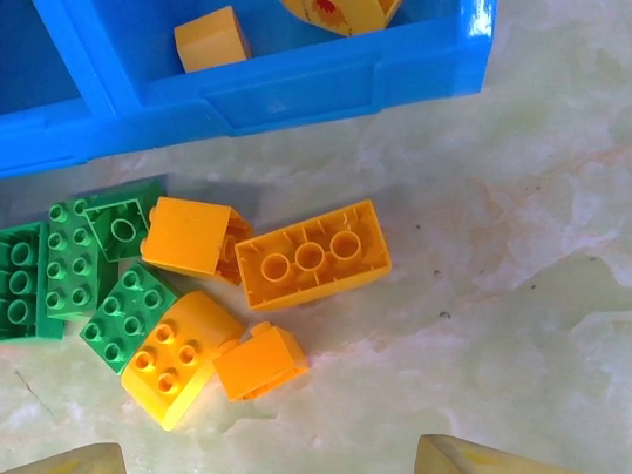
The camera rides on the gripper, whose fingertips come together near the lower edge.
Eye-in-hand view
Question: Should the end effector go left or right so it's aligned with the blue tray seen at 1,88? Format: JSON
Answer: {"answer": "left"}

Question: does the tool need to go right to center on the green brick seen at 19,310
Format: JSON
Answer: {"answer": false}

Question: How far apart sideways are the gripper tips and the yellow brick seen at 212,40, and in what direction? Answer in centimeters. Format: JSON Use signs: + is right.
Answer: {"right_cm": -2.6}

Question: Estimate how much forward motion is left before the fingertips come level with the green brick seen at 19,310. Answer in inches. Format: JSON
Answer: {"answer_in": 5.8}

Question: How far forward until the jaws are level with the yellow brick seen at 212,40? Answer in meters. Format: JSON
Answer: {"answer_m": 0.184}

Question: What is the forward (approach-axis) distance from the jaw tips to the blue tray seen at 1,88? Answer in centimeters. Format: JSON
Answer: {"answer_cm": 26.3}

